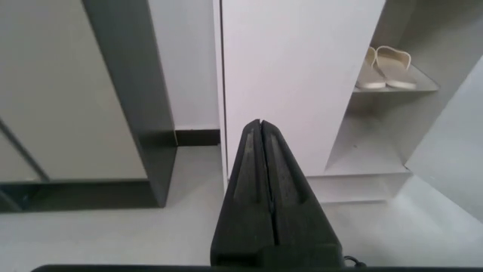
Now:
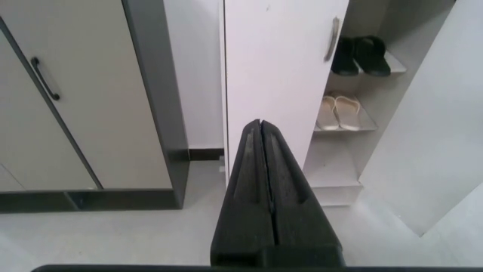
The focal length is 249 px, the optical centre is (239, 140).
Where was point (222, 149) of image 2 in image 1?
[218, 134]
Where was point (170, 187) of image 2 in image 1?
[145, 176]
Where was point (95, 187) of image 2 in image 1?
[37, 178]
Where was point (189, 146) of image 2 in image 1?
[175, 128]
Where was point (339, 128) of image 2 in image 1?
[386, 86]
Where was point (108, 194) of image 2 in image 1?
[61, 190]
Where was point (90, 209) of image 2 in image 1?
[40, 209]
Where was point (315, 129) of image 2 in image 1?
[354, 91]
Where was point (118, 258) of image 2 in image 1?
out of view
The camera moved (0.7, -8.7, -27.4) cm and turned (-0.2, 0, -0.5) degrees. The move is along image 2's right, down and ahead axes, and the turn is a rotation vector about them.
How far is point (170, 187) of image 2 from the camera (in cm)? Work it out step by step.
In image 1: (145, 176)
Lens distortion: small
Without the rotation = (145, 176) rotated by (0.2, 0, 0.5) degrees = (145, 174)
Shift in x = 145 - 170 = -25 px
Pixels from centre = 145 - 239 = -94 px
Depth = (focal length × move right - pixels from centre × move ahead) / shift = (249 × 0.7 - (-94) × (-27.4)) / (-25) = (174.3 - 2575.6) / (-25) = -2401.3 / (-25) = 96.1 cm
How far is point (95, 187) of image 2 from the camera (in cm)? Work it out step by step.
In image 1: (37, 178)
Lens distortion: small
Without the rotation = (37, 178) rotated by (0.2, 0, 0.5) degrees = (37, 175)
Shift in x = 37 - 95 = -58 px
Pixels from centre = 37 - 239 = -202 px
Depth = (focal length × move right - pixels from centre × move ahead) / shift = (249 × 0.7 - (-202) × (-27.4)) / (-58) = (174.3 - 5534.8) / (-58) = -5360.5 / (-58) = 92.4 cm
